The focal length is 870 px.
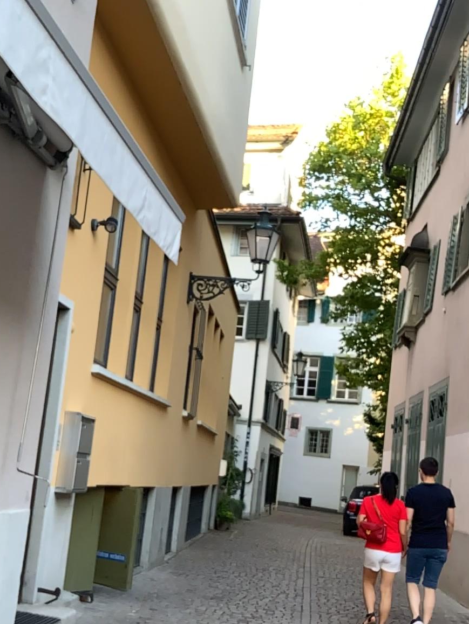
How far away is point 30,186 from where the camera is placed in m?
4.64

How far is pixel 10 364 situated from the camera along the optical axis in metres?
4.49

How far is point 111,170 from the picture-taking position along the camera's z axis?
343 centimetres

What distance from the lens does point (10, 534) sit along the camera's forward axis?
449cm

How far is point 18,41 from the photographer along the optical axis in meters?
2.52
